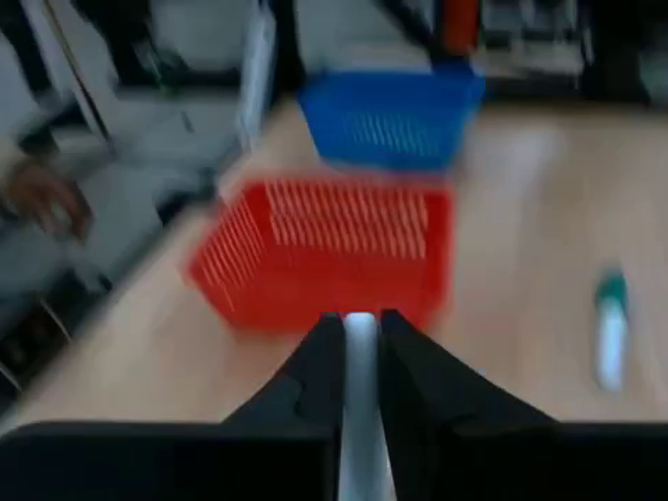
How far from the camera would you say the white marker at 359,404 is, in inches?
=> 3.8
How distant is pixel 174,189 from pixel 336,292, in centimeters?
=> 21.0
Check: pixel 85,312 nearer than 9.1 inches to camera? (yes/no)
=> no
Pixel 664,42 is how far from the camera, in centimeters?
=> 45.0
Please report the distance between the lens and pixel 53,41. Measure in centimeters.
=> 223.5
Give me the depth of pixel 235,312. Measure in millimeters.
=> 277
